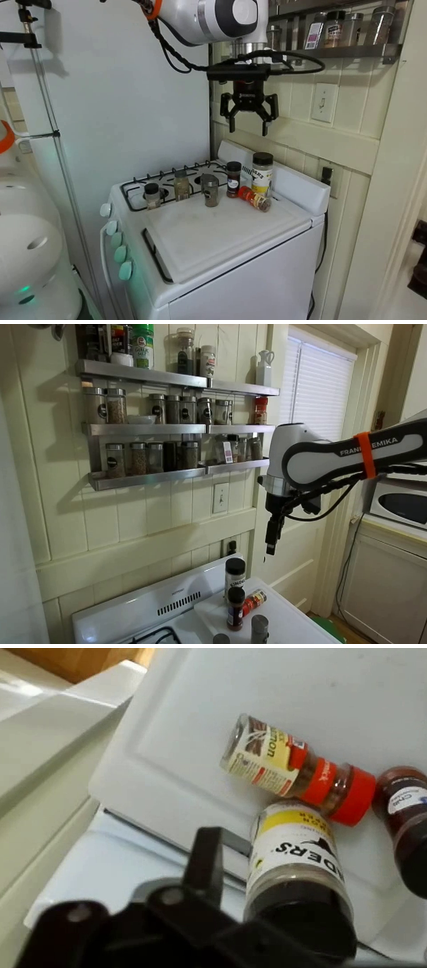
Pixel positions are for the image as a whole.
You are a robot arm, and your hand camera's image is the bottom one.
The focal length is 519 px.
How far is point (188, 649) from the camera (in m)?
0.381
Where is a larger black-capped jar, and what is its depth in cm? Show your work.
Location: (298, 855)
Edge pixels: (245, 892), (343, 875)
Apparent size = √((343 - 245)² + (892 - 875)²) = 99 px
Actual size ≈ 6.2 cm
Depth = focal length × actual size / apparent size = 519 × 6.2 / 99 = 32.5 cm
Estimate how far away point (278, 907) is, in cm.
29.1
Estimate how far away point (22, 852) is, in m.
0.467
